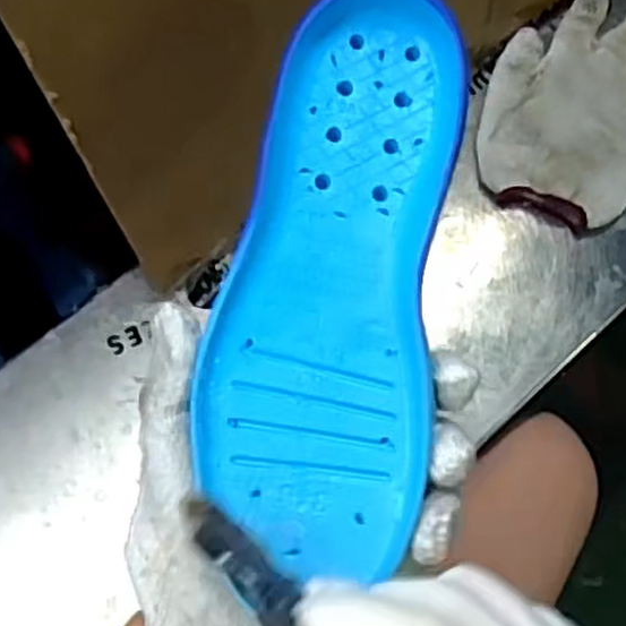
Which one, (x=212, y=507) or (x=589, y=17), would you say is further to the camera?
(x=589, y=17)

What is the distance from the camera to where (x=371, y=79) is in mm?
322

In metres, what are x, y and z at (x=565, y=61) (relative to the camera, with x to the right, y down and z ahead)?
(0.186, -0.186, 0.585)

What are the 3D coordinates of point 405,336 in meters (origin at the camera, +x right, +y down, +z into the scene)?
(0.035, 0.009, 0.309)

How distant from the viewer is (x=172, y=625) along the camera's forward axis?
309 millimetres

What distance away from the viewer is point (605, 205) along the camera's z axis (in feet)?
1.86

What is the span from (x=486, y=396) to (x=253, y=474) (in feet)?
0.86

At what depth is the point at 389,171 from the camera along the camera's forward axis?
12.60 inches

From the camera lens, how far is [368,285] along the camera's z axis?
12.49 inches

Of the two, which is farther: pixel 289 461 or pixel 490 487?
pixel 490 487

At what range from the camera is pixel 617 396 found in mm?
1221

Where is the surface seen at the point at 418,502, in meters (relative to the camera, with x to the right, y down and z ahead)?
(0.039, 0.070, 0.305)

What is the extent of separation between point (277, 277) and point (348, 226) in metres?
0.03

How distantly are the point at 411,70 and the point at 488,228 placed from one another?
0.27 metres

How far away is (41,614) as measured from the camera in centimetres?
51.6

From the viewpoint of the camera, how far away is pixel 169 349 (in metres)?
0.32

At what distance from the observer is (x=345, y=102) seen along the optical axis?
32.2 cm

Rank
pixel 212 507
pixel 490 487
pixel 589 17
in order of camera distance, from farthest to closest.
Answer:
pixel 589 17 > pixel 490 487 > pixel 212 507

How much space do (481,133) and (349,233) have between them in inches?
11.97

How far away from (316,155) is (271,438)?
112mm

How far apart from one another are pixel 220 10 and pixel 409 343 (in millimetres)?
187

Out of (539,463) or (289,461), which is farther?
(539,463)

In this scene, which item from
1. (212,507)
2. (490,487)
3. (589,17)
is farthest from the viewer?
(589,17)
